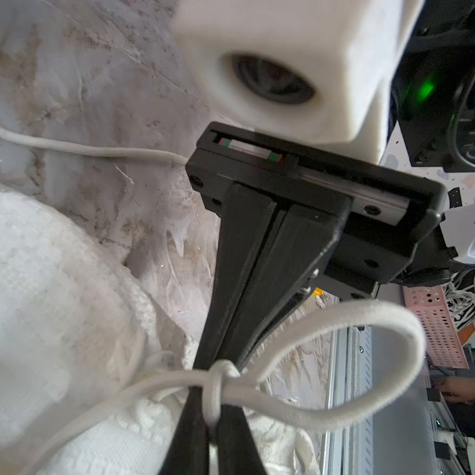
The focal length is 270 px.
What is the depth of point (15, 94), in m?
0.144
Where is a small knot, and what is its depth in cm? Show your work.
Pixel: (224, 370)
Edges: (203, 417), (229, 361)
Apparent span = √((229 − 203)² + (417 − 361)²) = 62 px
True span ≈ 2.0 cm
Distance = focal length × true span / apparent span = 270 × 2.0 / 62 = 8.7 cm
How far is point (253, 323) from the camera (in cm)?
9.7
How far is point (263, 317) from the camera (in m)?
0.097
